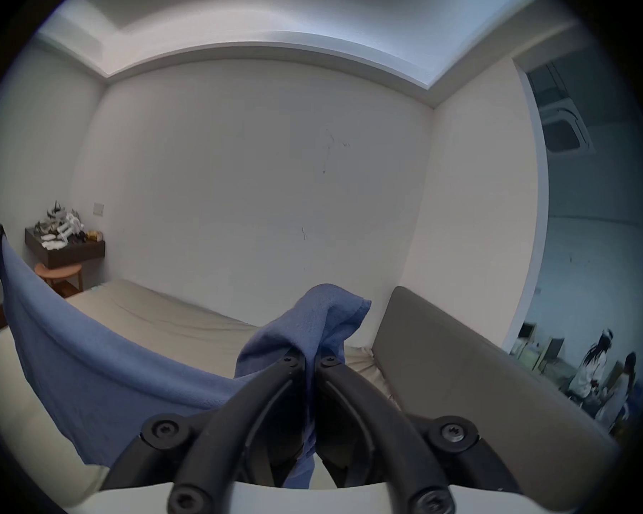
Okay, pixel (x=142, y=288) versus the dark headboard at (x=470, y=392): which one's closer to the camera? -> The dark headboard at (x=470, y=392) is nearer.
